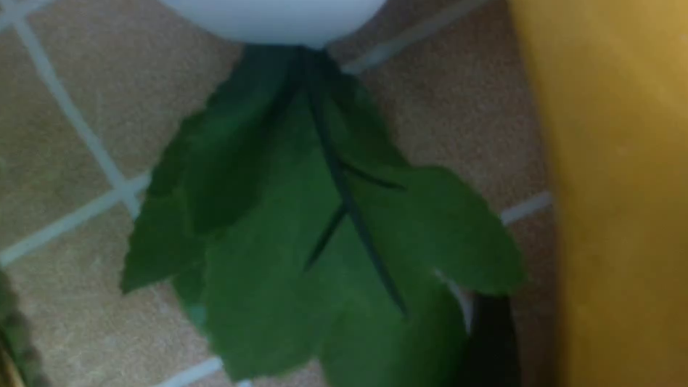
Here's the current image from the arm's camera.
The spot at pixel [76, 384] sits 15.7 centimeters from the camera.
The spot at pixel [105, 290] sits 15.1 centimeters from the camera.
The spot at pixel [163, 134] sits 14.2 centimeters from the camera.
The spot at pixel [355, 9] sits 10.3 centimeters from the camera.
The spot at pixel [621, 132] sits 11.2 centimeters from the camera.
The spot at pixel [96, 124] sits 14.4 centimeters from the camera.
